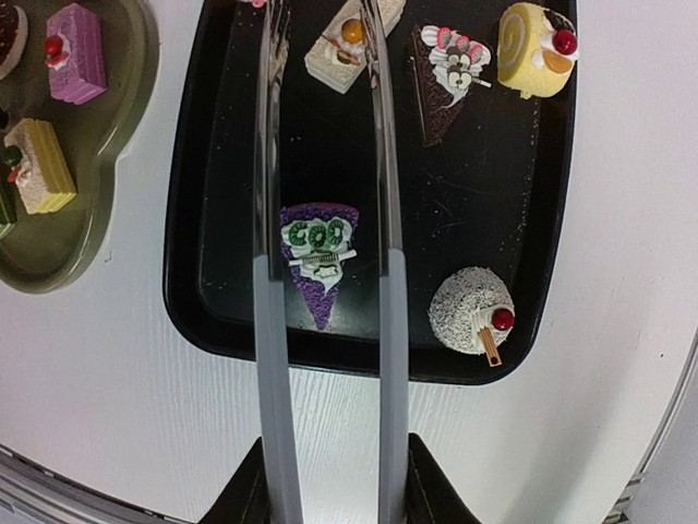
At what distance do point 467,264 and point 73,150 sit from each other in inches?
11.39

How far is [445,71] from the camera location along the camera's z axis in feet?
0.589

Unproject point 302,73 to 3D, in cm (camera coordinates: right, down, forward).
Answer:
(-2.4, -11.8, 21.3)

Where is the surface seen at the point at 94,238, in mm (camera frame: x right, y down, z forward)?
(-172, -17, 223)

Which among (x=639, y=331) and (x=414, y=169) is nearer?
(x=414, y=169)

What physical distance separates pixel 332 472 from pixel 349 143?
243 mm

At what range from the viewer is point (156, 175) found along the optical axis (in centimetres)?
22.5

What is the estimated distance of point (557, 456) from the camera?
0.879 feet

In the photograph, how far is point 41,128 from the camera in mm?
198

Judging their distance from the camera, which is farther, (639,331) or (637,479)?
(637,479)

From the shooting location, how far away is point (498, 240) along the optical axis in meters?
0.232

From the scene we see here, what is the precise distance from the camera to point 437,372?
0.743ft

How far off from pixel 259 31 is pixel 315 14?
0.038m

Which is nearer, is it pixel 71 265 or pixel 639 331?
pixel 71 265

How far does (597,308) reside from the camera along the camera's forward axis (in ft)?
0.796

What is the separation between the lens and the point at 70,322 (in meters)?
0.243

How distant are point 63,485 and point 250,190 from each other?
1.244ft

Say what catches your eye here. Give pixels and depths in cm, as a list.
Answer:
- chocolate wedge (446, 71): 17.9 cm
- black tray (219, 218): 22.9 cm
- white dome cake (471, 309): 21.0 cm
- purple wedge (317, 257): 19.7 cm
- cream slice (349, 45): 17.4 cm
- yellow roll (534, 45): 16.7 cm
